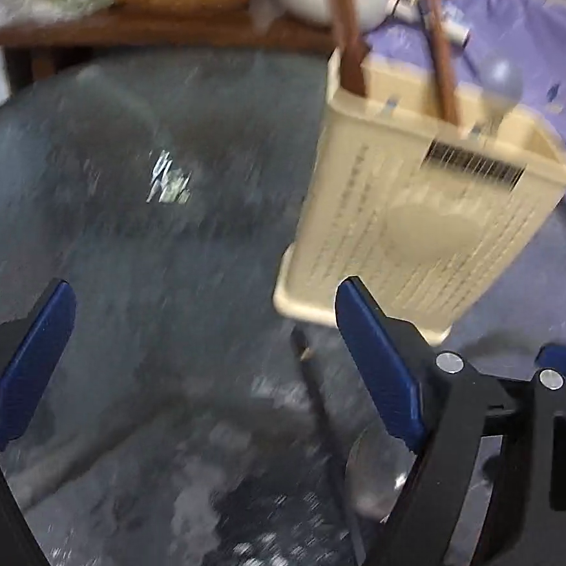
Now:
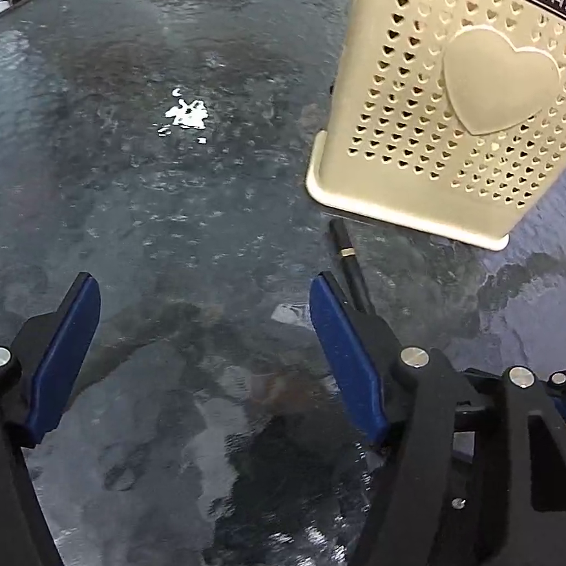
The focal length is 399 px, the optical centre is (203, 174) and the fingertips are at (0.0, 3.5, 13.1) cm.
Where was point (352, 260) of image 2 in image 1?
[308, 362]
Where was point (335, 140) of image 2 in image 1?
[299, 264]
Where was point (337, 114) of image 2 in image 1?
[300, 247]
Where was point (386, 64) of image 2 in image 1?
[340, 216]
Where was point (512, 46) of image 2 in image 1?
[441, 211]
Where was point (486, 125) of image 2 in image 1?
[422, 258]
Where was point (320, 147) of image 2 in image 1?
[286, 264]
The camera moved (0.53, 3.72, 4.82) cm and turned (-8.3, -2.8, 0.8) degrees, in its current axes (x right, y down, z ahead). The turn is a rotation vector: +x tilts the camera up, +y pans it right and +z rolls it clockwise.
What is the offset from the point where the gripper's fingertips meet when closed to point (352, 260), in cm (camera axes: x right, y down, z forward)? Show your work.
Same point in image 1: (308, 362)
Lens distortion: too large to triangulate
Depth by eye ≈ 18.2 cm
Right of the camera ≈ 7.3 cm
Down from the camera ≈ 4.2 cm
From the fingertips = (right, down, depth) - fingertips = (7.3, 4.2, 18.2) - (0.0, 3.5, 13.1) = (7.3, 0.7, 5.1) cm
Is that point where the fingertips would close? no
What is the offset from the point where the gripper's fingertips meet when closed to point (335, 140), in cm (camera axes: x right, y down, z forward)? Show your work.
Same point in image 1: (299, 264)
Lens distortion: too large to triangulate
Depth by eye ≈ 18.2 cm
Right of the camera ≈ 6.3 cm
Down from the camera ≈ -1.6 cm
From the fingertips = (right, down, depth) - fingertips = (6.3, -1.6, 18.2) - (0.0, 3.5, 13.1) = (6.3, -5.1, 5.1) cm
Is that point where the fingertips would close? no
